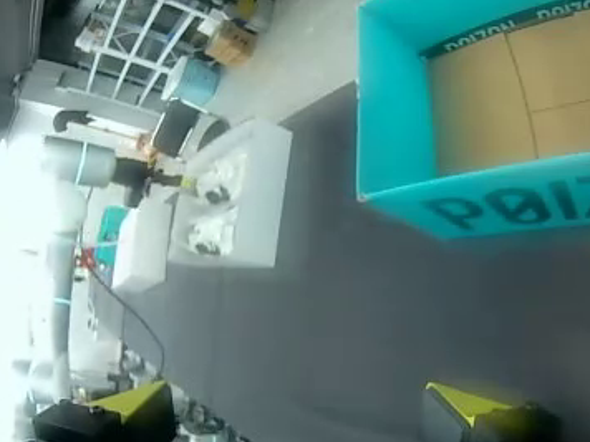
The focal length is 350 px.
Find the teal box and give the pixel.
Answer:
(579, 78)

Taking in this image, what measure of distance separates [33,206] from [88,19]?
2455 millimetres

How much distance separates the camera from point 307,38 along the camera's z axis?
239.0cm

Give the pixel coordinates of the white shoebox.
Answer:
[232, 192]

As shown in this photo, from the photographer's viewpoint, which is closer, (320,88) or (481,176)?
(481,176)

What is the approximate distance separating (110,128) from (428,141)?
499.0 cm

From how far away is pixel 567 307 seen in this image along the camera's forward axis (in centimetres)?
26.4

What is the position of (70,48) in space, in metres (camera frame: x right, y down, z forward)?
(-3.333, -2.689, 3.999)

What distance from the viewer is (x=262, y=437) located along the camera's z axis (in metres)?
0.583

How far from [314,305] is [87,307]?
4.312 metres

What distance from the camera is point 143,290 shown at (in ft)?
4.642

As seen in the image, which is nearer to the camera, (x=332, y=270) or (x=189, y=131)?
(x=332, y=270)

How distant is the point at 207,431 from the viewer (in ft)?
6.110

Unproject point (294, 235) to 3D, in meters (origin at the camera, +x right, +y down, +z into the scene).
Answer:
(-0.002, 0.028, 0.649)

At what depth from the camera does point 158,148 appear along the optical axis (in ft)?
5.850

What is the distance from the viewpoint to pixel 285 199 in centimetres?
69.9

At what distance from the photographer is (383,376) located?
421 millimetres

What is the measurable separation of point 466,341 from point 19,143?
528.8 centimetres

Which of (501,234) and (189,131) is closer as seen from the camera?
(501,234)
